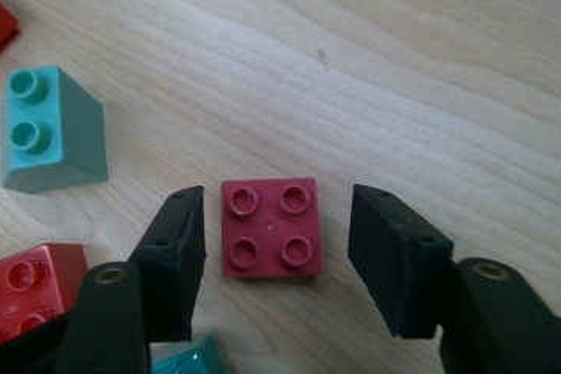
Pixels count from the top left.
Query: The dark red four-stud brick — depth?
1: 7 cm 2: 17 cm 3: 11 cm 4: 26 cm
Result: 3
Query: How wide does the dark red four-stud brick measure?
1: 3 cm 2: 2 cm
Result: 1
